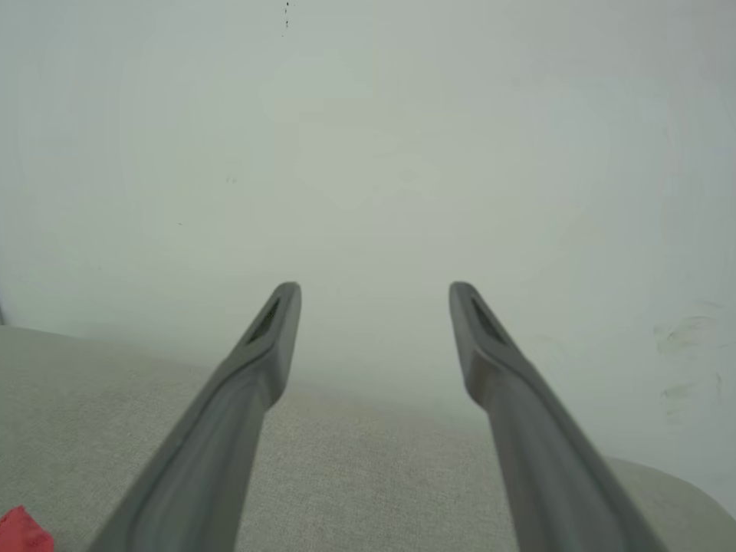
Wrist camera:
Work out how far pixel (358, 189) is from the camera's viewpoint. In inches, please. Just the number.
23.6
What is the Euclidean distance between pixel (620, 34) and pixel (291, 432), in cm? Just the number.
64.1
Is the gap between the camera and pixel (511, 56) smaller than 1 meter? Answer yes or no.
Yes.
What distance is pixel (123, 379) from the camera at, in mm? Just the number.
481
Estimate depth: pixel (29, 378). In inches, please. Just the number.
18.2
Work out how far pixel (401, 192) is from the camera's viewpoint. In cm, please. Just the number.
58.4
